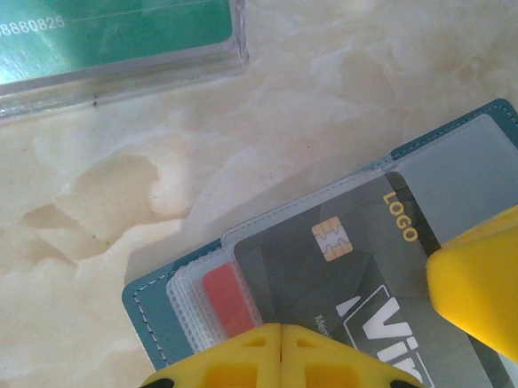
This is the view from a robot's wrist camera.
Which lies at a greater distance from the gripper's fingertips, the teal card @ [106, 32] or the grey card @ [338, 267]?

The teal card

Horizontally speaking, would a leftward step take the gripper away from the red card @ [227, 302]? Yes or no?

No

Picture-wise, does getting the teal card @ [106, 32] to the red card @ [227, 302] require moving it down or up?

Down

